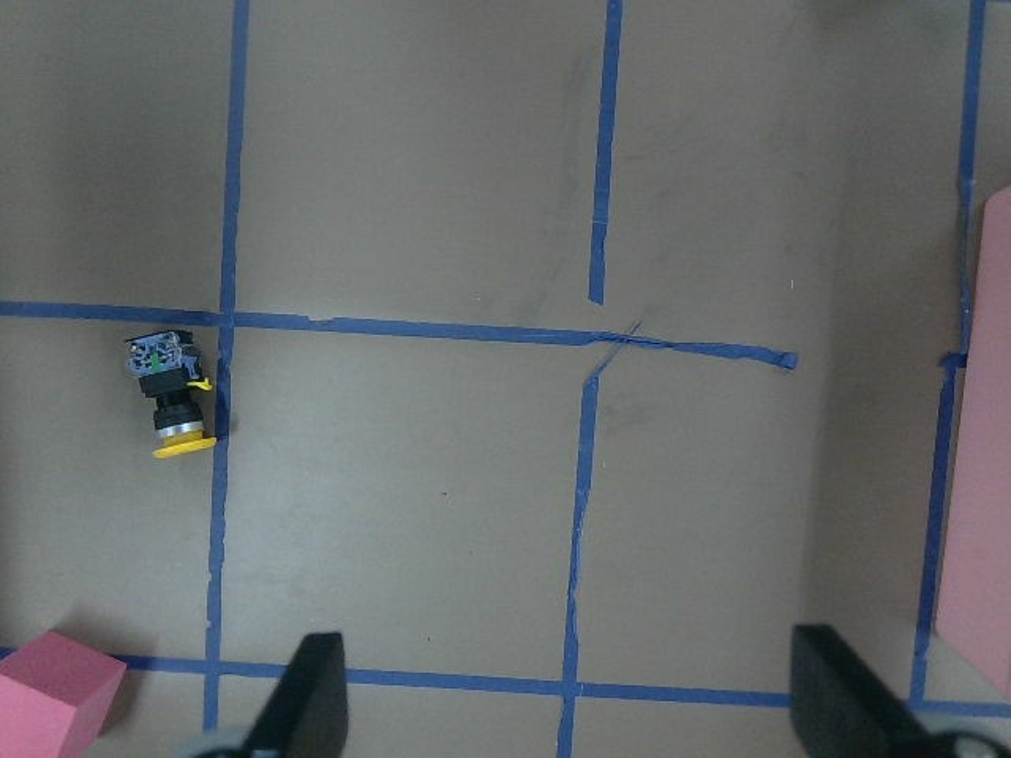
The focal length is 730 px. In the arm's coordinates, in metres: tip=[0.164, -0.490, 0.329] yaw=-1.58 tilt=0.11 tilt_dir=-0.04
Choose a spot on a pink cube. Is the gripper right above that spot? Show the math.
Pink cube: pixel (57, 682)
Going straight down, the gripper lands at: (530, 472)
Error right in the picture ≈ -0.298 m
Error up in the picture ≈ -0.122 m
Picture right, in the arm's axes = (cos(yaw), sin(yaw)) = (cos(-1.58), sin(-1.58)) = (-0.009, -1.000)
Picture up, in the arm's axes = (-sin(yaw), cos(yaw)) = (1.000, -0.009)
Move = error right · picture right + error up · picture up = -0.298 · (-0.009, -1.000) + (-0.122) · (1.000, -0.009) = (-0.119, 0.299) m
Target = tip + move = (0.164, -0.490) + (-0.119, 0.299) = (0.045, -0.191) m
Distance to move = √((-0.119)² + 0.299²) = 0.322 m
Lined up (within 0.02 m)? 0.322 ≥ 0.02, so no
